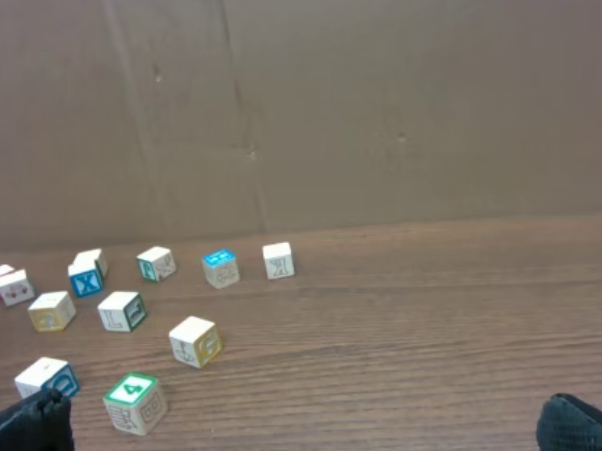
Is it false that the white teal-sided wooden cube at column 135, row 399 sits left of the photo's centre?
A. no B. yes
A.
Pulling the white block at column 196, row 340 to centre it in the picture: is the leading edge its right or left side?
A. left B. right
B.
